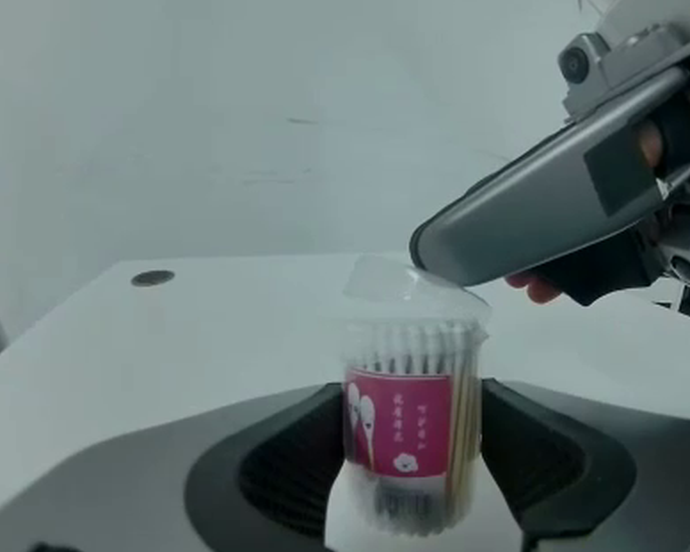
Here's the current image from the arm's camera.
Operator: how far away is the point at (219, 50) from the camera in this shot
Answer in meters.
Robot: 0.541
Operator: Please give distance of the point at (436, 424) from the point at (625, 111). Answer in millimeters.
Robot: 108
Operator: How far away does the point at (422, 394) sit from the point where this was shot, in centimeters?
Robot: 7.3
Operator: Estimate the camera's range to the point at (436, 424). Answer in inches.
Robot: 2.9
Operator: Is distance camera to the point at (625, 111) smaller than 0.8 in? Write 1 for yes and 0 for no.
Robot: 0
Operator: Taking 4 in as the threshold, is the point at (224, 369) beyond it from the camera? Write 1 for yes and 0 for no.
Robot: 1
